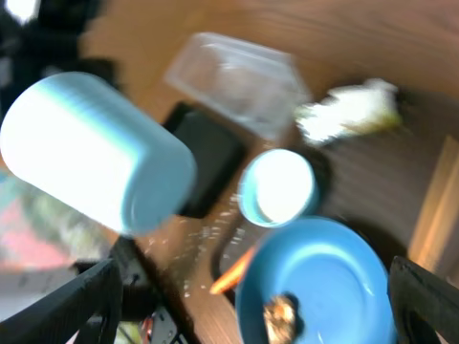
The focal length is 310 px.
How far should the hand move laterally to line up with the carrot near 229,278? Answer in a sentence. Taken left-right from the claw, the carrot near 229,278 is located 4.5 cm to the left.
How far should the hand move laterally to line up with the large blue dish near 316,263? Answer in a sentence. Taken left-right from the claw, the large blue dish near 316,263 is located 7.8 cm to the right.
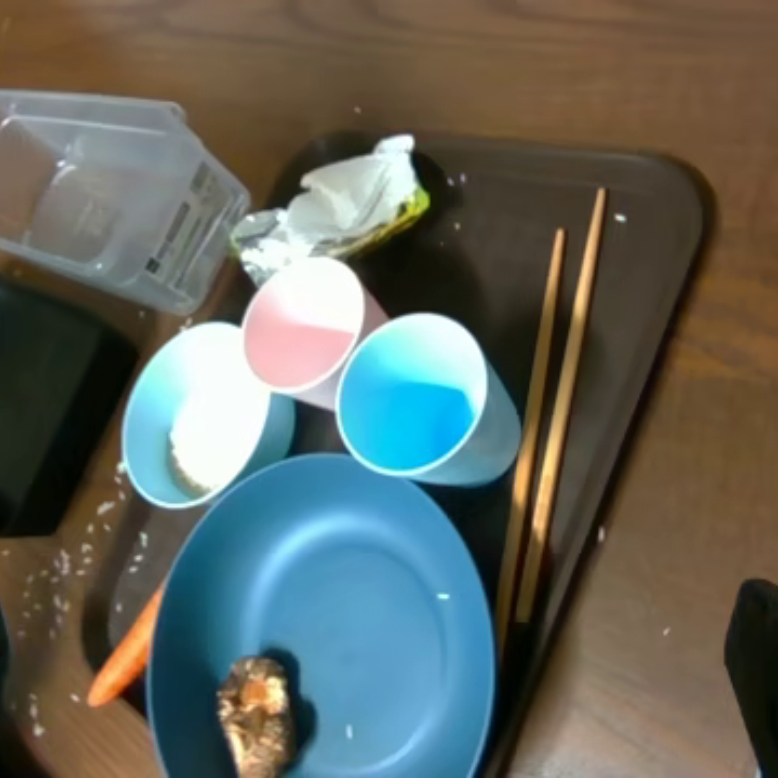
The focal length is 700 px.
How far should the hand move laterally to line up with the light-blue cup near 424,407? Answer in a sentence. Taken left-right from the claw, the light-blue cup near 424,407 is located 2.6 cm to the right.
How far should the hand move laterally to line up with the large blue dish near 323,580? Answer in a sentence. Taken left-right from the claw, the large blue dish near 323,580 is located 2.9 cm to the left.
